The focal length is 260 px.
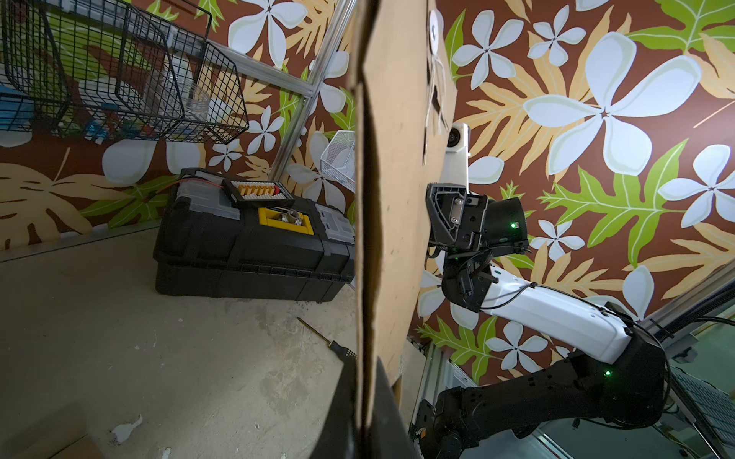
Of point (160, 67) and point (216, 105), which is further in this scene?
point (216, 105)

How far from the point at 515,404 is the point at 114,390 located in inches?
23.88

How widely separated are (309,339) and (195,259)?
290 millimetres

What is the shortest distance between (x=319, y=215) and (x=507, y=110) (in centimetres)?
50.5

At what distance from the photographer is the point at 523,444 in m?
0.70

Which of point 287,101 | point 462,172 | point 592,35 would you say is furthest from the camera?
point 287,101

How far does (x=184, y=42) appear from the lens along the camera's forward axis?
0.43 m

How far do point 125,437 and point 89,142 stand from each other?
43.6cm

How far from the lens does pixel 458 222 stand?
0.961 feet

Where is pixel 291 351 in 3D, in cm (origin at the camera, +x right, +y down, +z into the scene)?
(-15.8, 25.0, 54.7)

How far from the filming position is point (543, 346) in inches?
26.74

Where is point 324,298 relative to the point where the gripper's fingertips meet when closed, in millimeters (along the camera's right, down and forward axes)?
(-110, 132, 593)

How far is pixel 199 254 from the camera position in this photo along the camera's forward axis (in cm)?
45.7

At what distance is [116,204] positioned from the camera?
0.54m

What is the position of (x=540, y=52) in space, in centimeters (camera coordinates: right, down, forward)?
(37.8, -34.8, 55.3)

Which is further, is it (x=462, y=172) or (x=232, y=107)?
(x=232, y=107)

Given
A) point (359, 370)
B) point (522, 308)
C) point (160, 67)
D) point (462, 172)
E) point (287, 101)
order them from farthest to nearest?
point (287, 101) > point (160, 67) > point (522, 308) > point (462, 172) > point (359, 370)

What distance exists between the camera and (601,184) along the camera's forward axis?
1.831 feet

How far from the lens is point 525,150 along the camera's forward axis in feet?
1.97

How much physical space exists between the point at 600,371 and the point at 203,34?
0.82 metres

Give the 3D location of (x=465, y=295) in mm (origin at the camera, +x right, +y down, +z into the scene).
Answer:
(147, 96, 376)

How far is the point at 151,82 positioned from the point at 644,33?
90.0 centimetres

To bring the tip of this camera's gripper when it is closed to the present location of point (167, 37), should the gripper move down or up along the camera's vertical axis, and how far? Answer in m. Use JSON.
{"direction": "up", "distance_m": 0.329}

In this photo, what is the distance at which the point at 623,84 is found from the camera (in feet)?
1.68

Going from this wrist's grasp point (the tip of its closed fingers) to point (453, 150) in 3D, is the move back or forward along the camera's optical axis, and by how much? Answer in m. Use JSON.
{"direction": "forward", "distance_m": 0.221}

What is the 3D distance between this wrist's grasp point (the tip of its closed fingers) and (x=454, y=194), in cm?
22.8

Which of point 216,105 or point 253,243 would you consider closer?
point 253,243
